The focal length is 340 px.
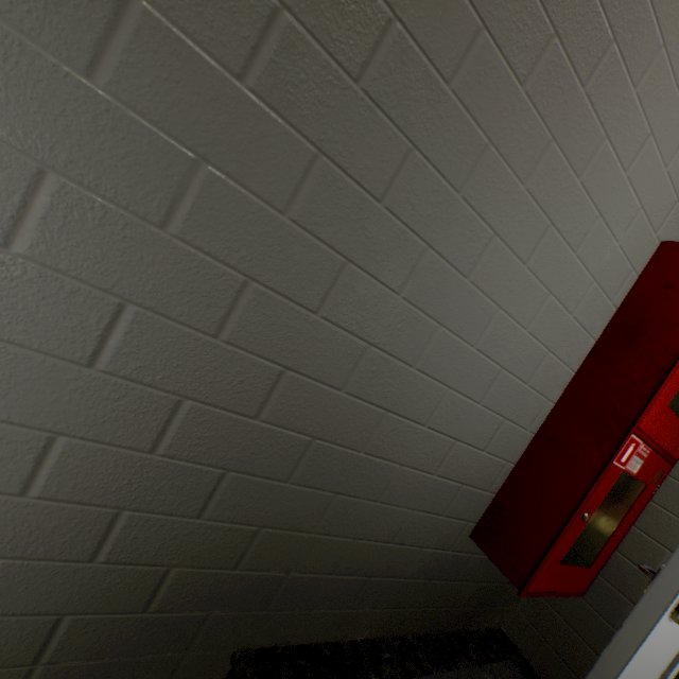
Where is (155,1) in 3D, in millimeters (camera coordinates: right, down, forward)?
(-320, -587, 589)

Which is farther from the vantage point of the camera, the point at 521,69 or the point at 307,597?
the point at 307,597

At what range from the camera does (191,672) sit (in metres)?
1.14

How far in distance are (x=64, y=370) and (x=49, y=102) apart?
0.49 metres

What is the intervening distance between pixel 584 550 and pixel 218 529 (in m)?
1.59

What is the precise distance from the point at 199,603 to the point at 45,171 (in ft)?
3.99

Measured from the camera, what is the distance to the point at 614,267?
4.63 ft

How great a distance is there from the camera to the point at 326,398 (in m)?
1.01

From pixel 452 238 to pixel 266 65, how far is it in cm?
64

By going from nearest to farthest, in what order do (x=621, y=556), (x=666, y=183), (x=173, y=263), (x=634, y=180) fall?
(x=173, y=263)
(x=634, y=180)
(x=666, y=183)
(x=621, y=556)

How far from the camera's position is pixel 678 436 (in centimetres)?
155

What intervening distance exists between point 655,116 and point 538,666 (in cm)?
277

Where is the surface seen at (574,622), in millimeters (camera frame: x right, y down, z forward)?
(1314, 1581, 1898)

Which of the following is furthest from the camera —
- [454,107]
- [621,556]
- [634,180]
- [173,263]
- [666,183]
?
[621,556]

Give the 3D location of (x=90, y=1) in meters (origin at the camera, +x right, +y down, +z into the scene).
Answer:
(-0.41, -0.56, 0.56)

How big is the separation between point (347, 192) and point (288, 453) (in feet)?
2.46

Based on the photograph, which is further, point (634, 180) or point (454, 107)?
point (634, 180)

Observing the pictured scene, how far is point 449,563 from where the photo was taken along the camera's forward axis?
1625 mm

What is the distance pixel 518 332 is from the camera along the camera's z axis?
1285 mm

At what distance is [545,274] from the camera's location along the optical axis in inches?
49.0

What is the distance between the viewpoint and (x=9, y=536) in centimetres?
77

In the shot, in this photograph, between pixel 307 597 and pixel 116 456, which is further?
pixel 307 597

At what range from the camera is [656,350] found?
135cm
